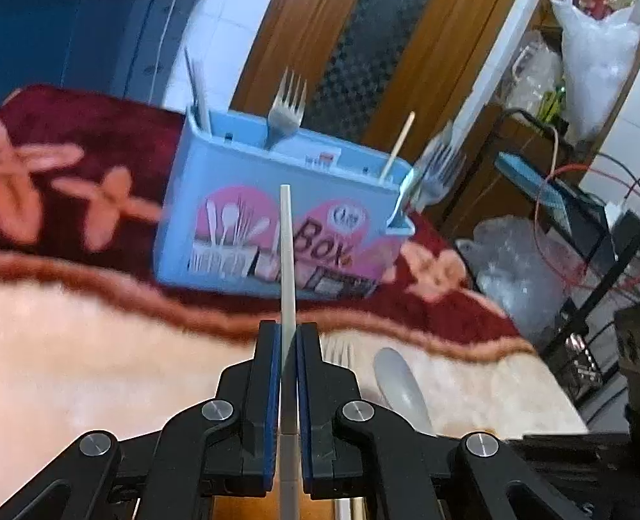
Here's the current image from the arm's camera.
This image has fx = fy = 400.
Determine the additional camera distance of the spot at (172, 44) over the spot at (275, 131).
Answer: 100.8 centimeters
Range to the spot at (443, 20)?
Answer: 125.6 centimeters
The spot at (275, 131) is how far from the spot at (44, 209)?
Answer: 18.3 centimeters
